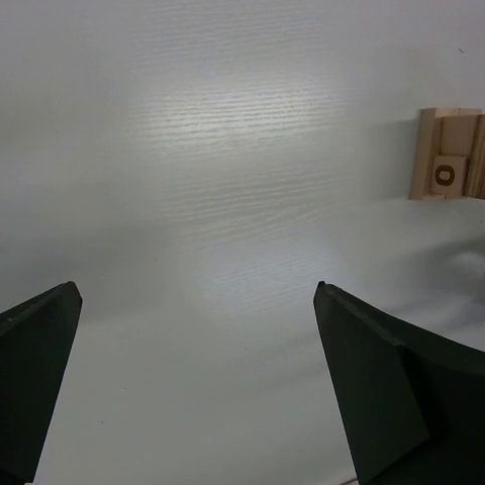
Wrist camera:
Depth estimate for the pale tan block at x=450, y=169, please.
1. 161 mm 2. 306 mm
2.
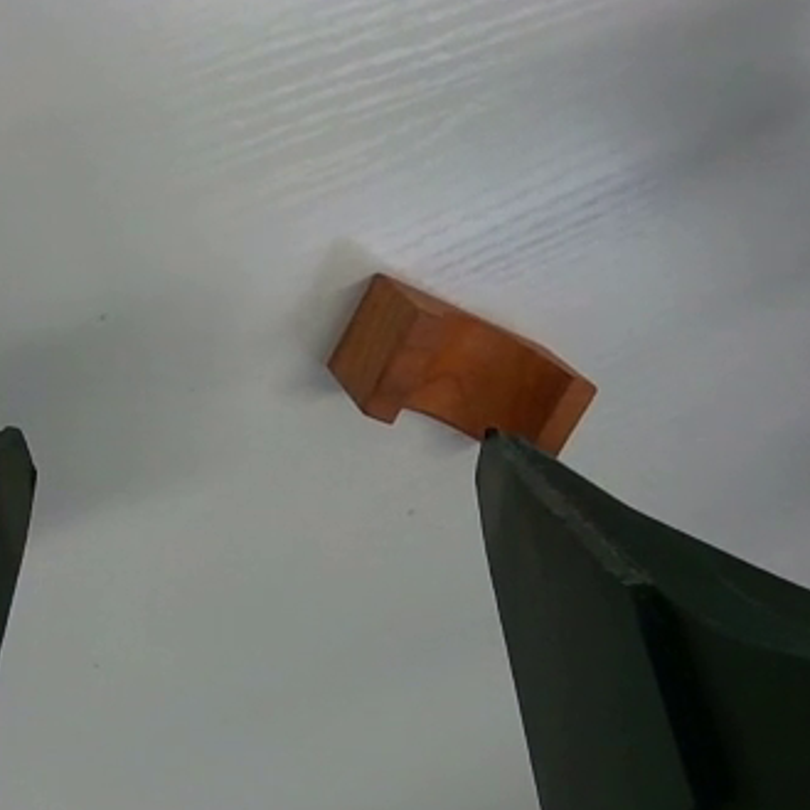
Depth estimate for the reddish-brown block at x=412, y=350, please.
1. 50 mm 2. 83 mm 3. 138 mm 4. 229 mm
4.
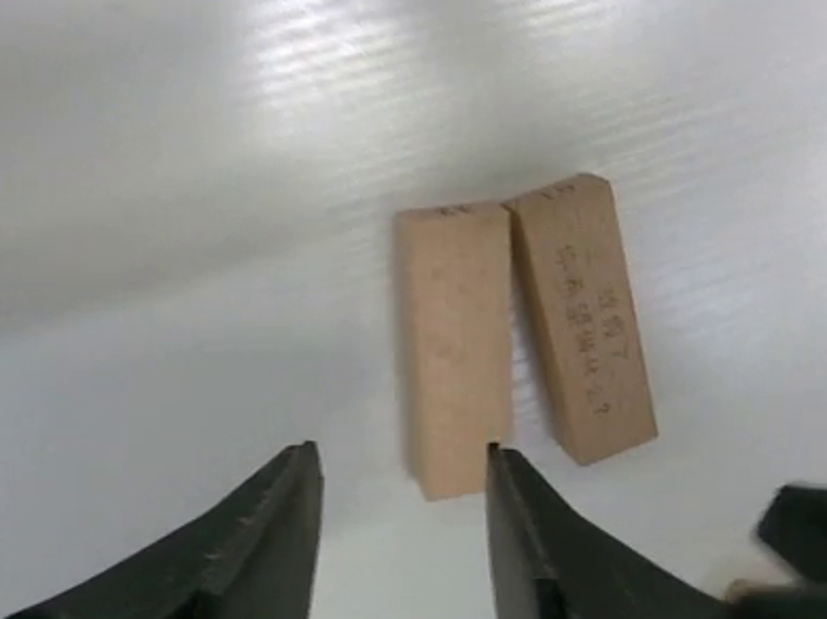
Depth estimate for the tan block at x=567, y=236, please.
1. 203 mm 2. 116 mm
1.
